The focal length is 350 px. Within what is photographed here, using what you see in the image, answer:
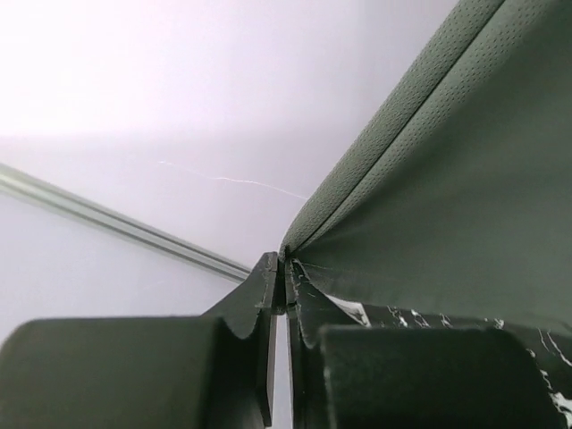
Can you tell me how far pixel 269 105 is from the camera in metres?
0.60

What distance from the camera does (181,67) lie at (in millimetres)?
553

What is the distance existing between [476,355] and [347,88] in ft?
2.07

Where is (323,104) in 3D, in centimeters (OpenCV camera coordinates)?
(6.3, -20.1, 61.6)

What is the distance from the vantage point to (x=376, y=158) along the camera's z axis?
0.12 meters

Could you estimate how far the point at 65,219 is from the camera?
2.036 feet

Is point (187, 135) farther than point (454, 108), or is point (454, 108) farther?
point (187, 135)

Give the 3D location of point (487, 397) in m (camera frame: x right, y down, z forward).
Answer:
(0.017, 0.015, 0.029)

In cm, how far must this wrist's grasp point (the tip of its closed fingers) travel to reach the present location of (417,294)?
7.1

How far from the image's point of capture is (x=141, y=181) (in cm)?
64.4

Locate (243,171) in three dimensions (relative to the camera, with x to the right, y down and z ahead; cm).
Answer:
(-8.3, -8.8, 66.0)

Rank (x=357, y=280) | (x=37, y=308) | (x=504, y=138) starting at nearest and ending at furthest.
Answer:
(x=504, y=138) → (x=357, y=280) → (x=37, y=308)

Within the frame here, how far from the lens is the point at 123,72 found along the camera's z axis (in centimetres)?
54.4

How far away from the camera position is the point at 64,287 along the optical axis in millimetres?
564

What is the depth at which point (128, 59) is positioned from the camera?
1.757 ft

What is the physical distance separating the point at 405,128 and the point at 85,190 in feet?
2.19

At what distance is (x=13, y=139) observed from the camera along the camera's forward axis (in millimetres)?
573

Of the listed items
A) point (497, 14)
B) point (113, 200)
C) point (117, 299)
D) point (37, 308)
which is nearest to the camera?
point (497, 14)

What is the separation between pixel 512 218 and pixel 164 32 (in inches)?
21.64

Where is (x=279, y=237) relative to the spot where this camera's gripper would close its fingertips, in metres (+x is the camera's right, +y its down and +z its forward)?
(-0.015, 0.023, 0.605)

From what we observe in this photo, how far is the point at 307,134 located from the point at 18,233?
0.52m

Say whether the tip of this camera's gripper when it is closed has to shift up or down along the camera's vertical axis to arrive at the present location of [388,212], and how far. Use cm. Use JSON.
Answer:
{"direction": "up", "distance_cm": 2.1}

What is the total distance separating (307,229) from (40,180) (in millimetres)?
656

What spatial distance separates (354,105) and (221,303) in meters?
0.60

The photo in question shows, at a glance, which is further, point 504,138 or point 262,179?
point 262,179

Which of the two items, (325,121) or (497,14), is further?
(325,121)

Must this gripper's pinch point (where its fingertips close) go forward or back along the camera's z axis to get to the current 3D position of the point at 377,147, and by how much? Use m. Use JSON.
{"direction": "back", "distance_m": 0.032}
